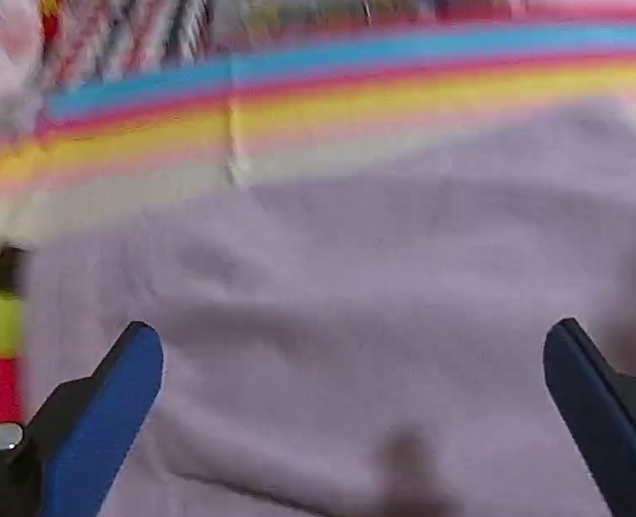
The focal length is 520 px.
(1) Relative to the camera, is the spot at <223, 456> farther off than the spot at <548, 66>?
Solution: nope
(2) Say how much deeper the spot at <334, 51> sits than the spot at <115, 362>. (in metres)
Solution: 0.352
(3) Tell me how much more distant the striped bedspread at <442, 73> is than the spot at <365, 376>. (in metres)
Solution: 0.238
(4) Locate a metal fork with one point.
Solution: metal fork not visible
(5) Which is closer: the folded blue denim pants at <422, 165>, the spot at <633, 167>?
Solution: not visible
